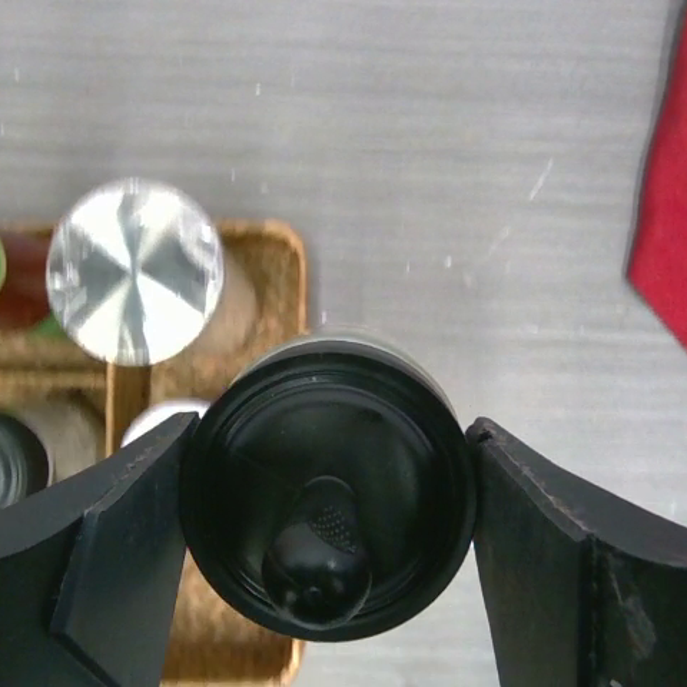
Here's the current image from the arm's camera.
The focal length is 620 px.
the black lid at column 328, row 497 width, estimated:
2.4 inches
